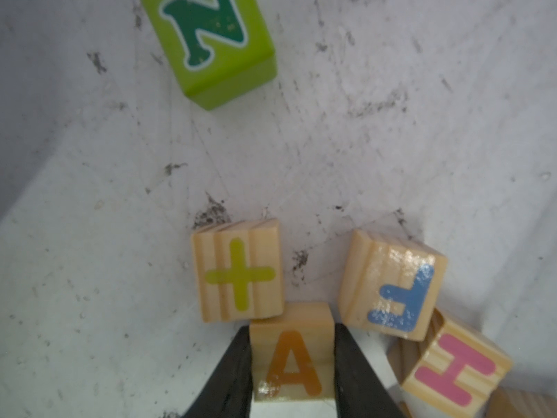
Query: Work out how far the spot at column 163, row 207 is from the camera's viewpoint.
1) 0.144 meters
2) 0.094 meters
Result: 2
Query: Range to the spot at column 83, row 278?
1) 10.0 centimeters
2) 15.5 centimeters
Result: 1
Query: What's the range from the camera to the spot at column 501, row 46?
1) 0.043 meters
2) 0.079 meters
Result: 2
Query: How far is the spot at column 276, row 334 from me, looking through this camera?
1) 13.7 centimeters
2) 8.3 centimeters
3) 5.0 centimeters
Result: 2
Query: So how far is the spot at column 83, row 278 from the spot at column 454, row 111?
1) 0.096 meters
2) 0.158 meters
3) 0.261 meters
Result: 2
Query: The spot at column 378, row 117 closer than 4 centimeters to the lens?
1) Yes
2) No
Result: 2
